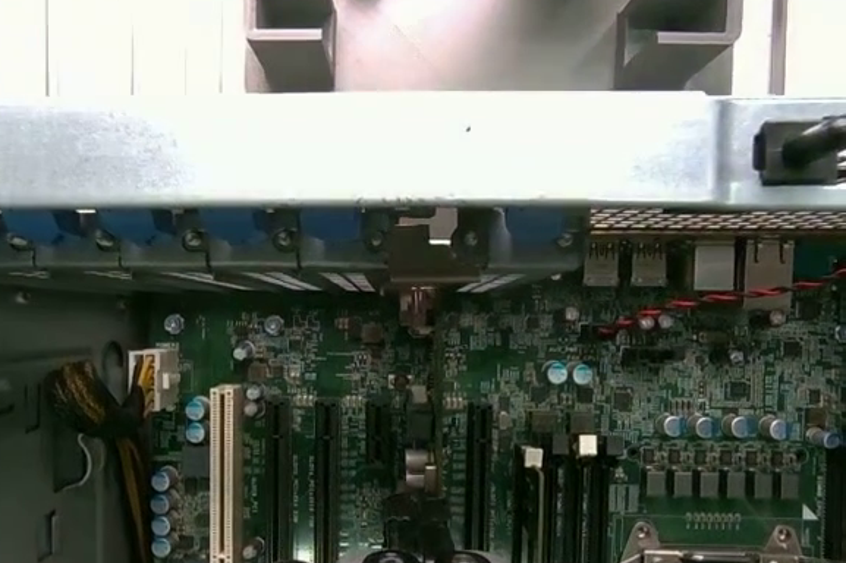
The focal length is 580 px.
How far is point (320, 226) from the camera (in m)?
0.114
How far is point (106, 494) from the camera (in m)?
0.215
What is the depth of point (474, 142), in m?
0.084
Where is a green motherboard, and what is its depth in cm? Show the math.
Location: (648, 455)
Edge pixels: (155, 451), (826, 470)
Apparent size = sqrt((826 - 155)^2 + (470 - 451)^2) = 671 px
Actual size ≈ 27.0 cm
Depth = focal length * actual size / apparent size = 580 * 27.0 / 671 = 23.3 cm
